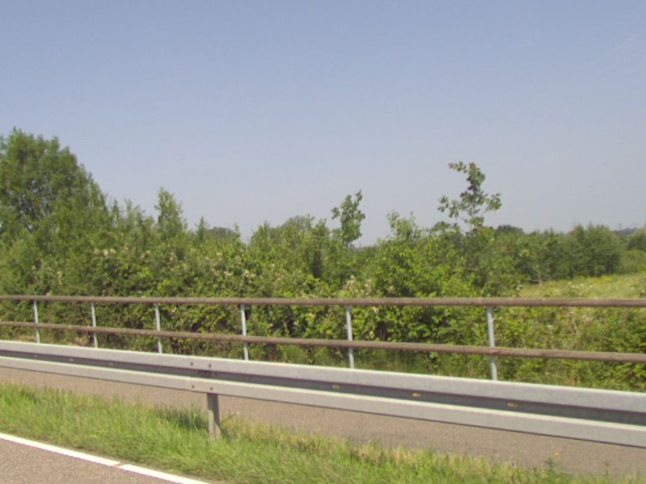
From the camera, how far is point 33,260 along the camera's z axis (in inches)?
690

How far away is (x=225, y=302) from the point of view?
1131 cm

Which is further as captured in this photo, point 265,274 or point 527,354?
point 265,274

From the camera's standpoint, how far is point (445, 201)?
12.5 meters

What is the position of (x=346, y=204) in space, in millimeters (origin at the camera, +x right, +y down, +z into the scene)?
(374, -607, 12562)

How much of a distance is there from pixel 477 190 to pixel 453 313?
10.00 ft

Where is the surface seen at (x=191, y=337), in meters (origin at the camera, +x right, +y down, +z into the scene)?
(-2.15, 1.52, 11.76)

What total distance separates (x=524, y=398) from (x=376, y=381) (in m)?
1.97

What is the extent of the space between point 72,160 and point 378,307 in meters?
14.3

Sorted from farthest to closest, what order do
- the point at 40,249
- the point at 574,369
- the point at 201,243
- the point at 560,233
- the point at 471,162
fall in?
1. the point at 40,249
2. the point at 201,243
3. the point at 471,162
4. the point at 560,233
5. the point at 574,369

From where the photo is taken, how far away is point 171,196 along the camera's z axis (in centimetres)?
1565

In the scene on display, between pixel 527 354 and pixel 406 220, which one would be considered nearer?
pixel 527 354

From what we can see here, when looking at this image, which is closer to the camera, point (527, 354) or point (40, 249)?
point (527, 354)

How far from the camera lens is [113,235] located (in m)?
14.7

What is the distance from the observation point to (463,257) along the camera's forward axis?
12.3 m

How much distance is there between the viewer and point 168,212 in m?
15.7

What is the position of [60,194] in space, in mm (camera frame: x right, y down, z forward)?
(-7495, -1327, 20269)

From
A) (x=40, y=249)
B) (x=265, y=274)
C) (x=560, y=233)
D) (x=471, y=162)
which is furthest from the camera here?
(x=40, y=249)

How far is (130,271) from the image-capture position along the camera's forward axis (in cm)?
1405

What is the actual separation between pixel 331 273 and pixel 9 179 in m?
11.9

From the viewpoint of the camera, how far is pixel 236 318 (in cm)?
1228

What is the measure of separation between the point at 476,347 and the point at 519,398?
183cm

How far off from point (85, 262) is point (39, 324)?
1573 mm
